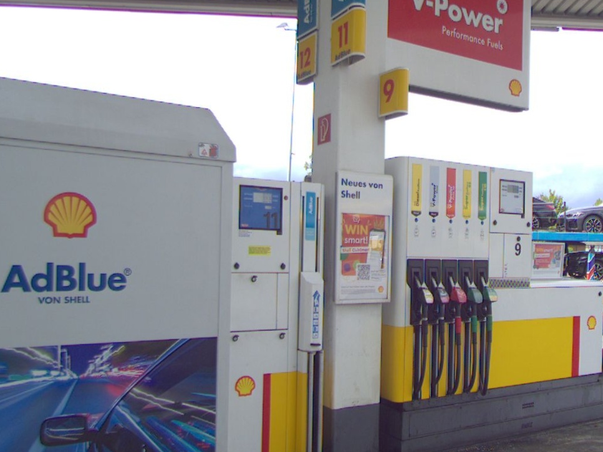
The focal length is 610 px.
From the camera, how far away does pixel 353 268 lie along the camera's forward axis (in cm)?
420

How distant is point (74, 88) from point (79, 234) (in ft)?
2.40

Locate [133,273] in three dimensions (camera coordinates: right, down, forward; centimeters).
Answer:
(-90, 25, 343)

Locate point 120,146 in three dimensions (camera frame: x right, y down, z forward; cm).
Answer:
(-95, -40, 340)

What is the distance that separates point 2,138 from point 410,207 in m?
2.54

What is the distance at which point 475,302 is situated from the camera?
465 centimetres

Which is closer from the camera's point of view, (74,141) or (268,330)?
(74,141)

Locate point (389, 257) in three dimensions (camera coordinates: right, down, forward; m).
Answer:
(0.64, 0.22, 4.41)

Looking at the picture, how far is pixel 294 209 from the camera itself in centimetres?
398

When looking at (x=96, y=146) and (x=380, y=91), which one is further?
(x=380, y=91)

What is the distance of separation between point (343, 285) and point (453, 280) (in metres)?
0.96

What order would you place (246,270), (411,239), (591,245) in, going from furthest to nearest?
(591,245) > (411,239) > (246,270)

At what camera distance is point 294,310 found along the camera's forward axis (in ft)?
13.2

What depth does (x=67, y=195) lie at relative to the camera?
3.30 m

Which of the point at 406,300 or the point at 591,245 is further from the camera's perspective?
the point at 591,245

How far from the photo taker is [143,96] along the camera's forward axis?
11.6 ft

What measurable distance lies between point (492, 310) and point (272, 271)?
6.33 feet

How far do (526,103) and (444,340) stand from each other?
2.11 meters

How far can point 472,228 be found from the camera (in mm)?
4696

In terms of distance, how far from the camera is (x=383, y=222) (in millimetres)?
4341

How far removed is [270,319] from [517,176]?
239cm

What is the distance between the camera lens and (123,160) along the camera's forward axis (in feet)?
11.2

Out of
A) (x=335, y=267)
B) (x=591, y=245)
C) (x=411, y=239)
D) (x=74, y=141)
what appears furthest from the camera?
(x=591, y=245)
